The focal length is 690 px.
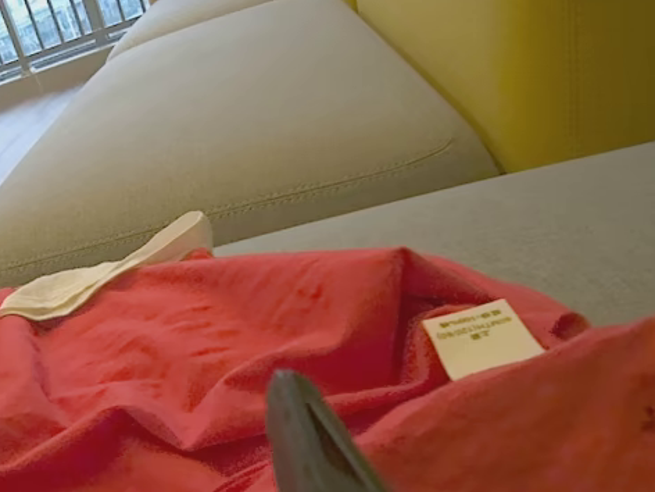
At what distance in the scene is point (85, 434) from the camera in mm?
223

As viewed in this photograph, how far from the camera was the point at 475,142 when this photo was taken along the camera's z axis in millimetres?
650

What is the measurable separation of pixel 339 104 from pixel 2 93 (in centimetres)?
349.1

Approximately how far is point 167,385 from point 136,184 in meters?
0.43

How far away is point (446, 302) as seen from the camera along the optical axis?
0.822 ft

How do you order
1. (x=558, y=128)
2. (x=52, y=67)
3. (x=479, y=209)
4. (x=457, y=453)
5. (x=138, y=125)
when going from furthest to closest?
(x=52, y=67), (x=138, y=125), (x=558, y=128), (x=479, y=209), (x=457, y=453)

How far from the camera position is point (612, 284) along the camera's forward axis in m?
0.31

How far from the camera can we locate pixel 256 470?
0.21 meters

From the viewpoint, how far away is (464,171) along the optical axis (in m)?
0.63

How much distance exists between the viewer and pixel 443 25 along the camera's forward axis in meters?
0.78

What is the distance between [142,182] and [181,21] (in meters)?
1.15

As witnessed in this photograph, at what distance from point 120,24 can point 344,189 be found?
3486 millimetres

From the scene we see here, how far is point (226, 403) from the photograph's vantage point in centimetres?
22.6

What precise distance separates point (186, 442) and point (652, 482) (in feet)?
0.41

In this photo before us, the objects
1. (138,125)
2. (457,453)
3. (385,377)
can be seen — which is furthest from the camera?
(138,125)

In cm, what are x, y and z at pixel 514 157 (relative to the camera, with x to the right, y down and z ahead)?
(14.4, -6.8, 63.5)

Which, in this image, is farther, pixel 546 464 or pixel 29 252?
pixel 29 252

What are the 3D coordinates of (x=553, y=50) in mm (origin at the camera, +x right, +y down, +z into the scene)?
(153, -136, 574)

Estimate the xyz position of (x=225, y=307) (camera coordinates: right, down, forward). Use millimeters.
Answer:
(-43, 26, 300)

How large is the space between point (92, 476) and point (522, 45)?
48.2cm

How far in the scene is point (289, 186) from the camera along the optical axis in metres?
0.62

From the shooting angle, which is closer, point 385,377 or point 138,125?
point 385,377

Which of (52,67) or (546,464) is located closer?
(546,464)
